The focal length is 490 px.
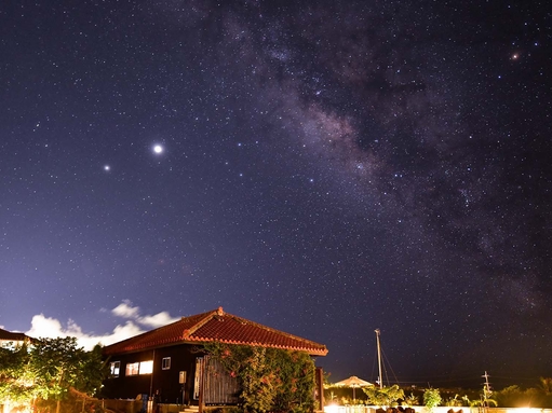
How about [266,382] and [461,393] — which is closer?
[266,382]

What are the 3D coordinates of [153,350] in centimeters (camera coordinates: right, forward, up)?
(-557, 2233, -662)

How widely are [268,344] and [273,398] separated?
205 centimetres

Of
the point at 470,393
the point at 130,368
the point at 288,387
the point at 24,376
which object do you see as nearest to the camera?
the point at 24,376

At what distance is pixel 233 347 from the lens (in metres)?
19.2

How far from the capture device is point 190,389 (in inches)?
735

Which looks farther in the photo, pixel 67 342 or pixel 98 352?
pixel 98 352

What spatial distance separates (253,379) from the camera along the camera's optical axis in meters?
18.9

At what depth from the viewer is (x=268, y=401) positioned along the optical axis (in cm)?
1879

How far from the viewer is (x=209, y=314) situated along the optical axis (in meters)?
22.7

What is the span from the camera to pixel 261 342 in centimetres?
1994

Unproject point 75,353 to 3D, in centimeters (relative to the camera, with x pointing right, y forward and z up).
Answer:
(-732, 1776, -537)

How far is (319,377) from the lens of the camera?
2197cm

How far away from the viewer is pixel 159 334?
23.1m

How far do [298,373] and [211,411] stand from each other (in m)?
4.13

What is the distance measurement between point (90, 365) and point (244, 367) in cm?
642

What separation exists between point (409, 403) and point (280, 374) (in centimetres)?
1332

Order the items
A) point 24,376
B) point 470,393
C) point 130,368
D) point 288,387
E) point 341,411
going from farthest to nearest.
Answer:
point 470,393, point 341,411, point 130,368, point 288,387, point 24,376

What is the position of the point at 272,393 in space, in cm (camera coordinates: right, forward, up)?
(-14, 1901, -721)

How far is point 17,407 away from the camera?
1701 centimetres

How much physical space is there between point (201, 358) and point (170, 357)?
2705 millimetres

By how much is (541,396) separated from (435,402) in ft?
26.7

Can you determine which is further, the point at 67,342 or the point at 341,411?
the point at 341,411
